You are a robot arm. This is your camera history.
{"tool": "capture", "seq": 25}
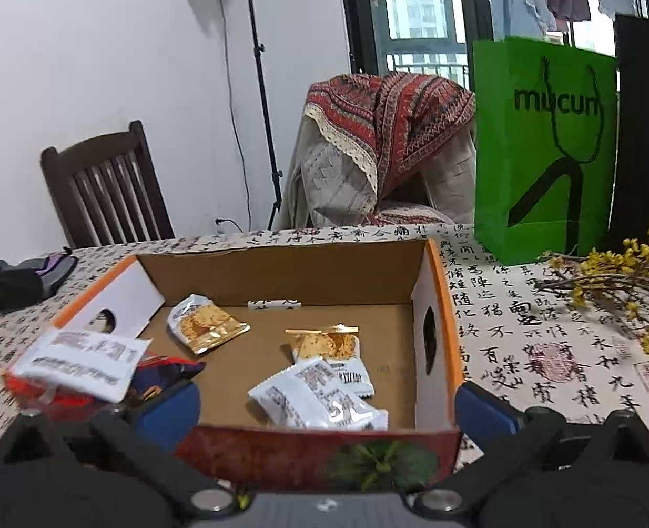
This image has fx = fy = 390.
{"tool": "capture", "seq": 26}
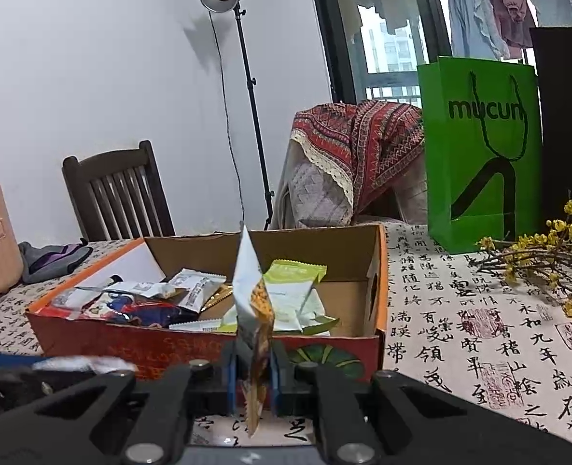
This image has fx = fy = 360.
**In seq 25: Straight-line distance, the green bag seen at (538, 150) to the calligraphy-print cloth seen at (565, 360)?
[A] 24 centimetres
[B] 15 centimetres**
[A] 24 centimetres

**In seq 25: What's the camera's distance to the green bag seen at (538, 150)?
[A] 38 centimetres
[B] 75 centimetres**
[A] 38 centimetres

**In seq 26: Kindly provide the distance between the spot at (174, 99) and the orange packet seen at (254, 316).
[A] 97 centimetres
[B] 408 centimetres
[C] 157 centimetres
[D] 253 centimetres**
[C] 157 centimetres

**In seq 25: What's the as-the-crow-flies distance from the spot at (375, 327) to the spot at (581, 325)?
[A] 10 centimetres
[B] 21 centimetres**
[B] 21 centimetres

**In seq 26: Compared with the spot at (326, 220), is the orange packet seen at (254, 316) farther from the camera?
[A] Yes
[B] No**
[B] No

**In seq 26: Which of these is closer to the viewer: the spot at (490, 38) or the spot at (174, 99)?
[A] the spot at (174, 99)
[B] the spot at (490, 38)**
[A] the spot at (174, 99)

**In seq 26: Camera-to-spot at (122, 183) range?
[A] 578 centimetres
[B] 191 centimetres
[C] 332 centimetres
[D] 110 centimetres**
[D] 110 centimetres

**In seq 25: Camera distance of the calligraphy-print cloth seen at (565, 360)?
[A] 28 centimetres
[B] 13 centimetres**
[A] 28 centimetres

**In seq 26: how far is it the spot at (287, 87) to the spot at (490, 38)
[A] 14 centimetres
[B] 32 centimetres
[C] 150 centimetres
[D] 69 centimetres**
[C] 150 centimetres

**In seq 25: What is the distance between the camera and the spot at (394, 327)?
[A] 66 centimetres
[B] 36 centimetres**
[B] 36 centimetres

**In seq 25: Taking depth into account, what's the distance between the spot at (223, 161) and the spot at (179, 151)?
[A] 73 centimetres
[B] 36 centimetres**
[B] 36 centimetres

